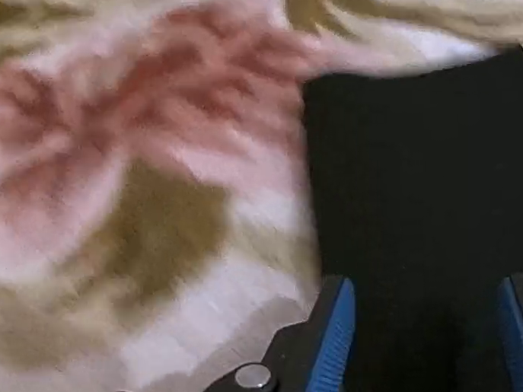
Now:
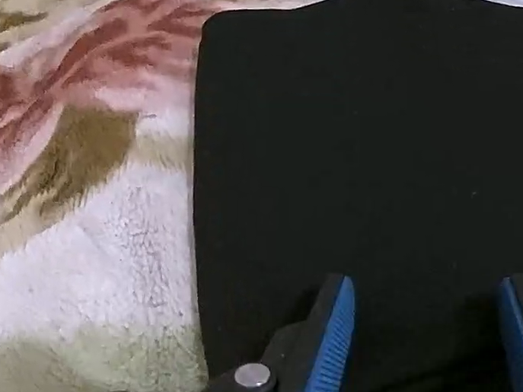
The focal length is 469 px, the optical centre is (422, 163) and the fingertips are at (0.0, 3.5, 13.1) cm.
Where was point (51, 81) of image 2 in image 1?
[105, 109]
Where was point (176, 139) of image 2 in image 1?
[283, 234]
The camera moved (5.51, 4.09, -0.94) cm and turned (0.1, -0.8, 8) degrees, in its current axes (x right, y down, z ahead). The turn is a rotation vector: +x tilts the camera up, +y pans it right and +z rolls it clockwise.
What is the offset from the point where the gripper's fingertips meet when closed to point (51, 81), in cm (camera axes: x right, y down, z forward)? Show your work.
Same point in image 1: (105, 109)
Lens distortion: too large to triangulate
Depth by eye ≈ 19.3 cm
Right of the camera ≈ -20.2 cm
Down from the camera ≈ -4.5 cm
From the fingertips = (right, down, depth) - fingertips = (-20.2, -4.5, 19.3) - (0.0, 3.5, 13.1) = (-20.2, -8.0, 6.2) cm
Would the fingertips close on that exact spot? no
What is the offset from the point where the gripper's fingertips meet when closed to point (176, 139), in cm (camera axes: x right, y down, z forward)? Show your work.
Same point in image 1: (283, 234)
Lens distortion: too large to triangulate
Depth by eye ≈ 16.7 cm
Right of the camera ≈ -9.7 cm
Down from the camera ≈ -1.0 cm
From the fingertips = (right, down, depth) - fingertips = (-9.7, -1.0, 16.7) - (0.0, 3.5, 13.1) = (-9.7, -4.5, 3.6) cm
Would the fingertips close on that exact spot? no
